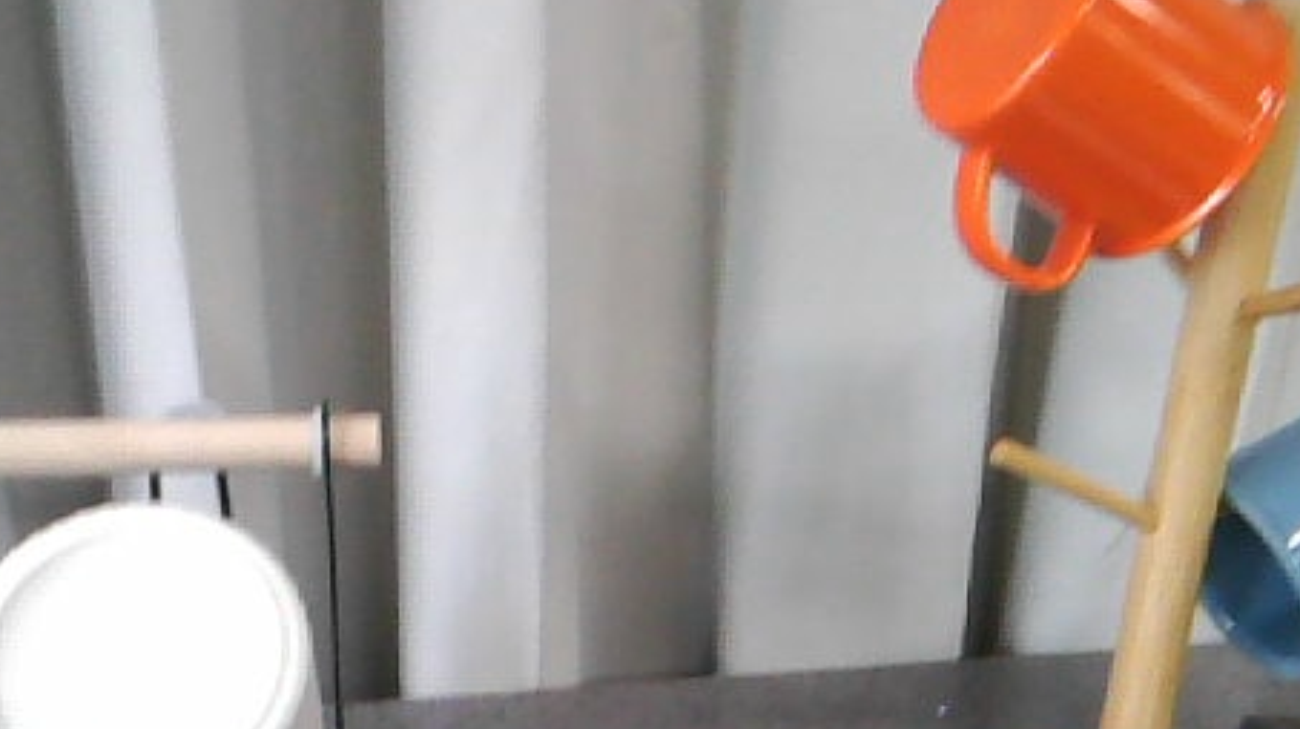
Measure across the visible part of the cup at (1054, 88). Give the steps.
Actual span ~ 9.0 cm
Edges: (936, 11), (1222, 198)
Apparent span = sqrt((1222 - 936)**2 + (198 - 11)**2) = 342 px
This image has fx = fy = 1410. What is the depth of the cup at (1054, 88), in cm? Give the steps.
Distance from the camera = focal length * actual span / apparent span = 1410 * 9.0 / 342 = 37.1 cm
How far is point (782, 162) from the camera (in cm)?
54.1
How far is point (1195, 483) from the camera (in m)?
0.435
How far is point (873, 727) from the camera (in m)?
0.581
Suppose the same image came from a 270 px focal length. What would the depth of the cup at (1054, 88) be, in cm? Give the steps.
Distance from the camera = focal length * actual span / apparent span = 270 * 9.0 / 342 = 7.1 cm
